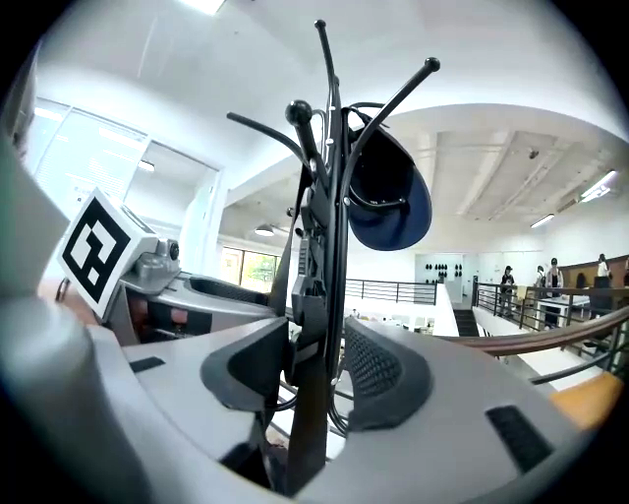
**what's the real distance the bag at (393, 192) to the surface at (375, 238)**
8.9 centimetres

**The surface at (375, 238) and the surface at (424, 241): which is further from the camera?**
the surface at (424, 241)

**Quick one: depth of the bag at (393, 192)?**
23.7 centimetres

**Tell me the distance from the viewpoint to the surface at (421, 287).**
495.0 centimetres

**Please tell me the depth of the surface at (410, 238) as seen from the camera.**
22.4 centimetres

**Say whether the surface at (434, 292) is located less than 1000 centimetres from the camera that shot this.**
yep

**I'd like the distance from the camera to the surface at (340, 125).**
21.4 centimetres

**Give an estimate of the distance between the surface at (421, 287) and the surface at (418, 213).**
635.3 centimetres

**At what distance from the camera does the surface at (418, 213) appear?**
21.1 centimetres

